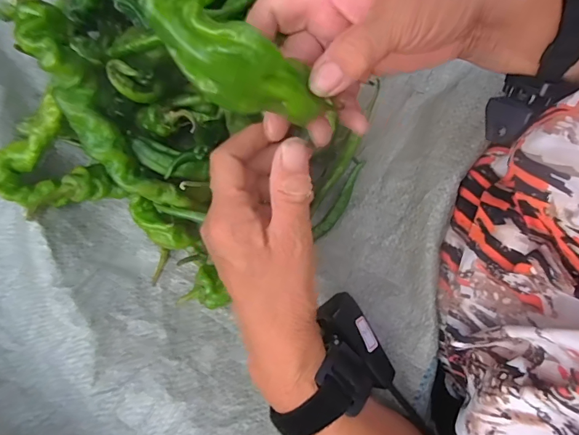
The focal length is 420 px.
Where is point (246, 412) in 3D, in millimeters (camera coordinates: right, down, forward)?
(-33, 153, 330)

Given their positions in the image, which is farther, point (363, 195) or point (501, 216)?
point (363, 195)

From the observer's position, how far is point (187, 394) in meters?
0.331

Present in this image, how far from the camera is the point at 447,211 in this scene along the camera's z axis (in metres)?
0.328

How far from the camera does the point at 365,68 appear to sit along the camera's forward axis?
0.671ft

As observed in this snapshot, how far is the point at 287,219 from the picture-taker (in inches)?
8.77

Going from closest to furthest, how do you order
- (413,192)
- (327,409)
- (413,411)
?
1. (327,409)
2. (413,411)
3. (413,192)

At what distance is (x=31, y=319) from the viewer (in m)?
0.357

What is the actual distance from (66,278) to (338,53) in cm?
28.3

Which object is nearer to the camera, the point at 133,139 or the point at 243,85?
the point at 243,85

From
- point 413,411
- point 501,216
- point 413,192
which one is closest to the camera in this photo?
point 501,216

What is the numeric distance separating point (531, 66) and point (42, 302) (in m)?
0.410

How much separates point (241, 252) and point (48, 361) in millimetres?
231

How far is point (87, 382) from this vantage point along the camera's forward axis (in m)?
0.338

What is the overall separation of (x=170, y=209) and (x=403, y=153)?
208mm

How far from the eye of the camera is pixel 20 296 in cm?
36.5

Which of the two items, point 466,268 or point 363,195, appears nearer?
point 466,268

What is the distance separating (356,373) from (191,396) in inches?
5.84

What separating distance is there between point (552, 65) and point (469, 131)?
0.290ft

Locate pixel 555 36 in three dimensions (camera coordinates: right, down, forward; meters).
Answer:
(0.170, -0.115, 0.254)

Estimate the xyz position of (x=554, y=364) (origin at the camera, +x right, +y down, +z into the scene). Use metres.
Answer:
(0.135, 0.075, 0.202)

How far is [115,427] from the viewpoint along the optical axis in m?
0.330

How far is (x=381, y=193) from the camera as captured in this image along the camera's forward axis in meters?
0.369
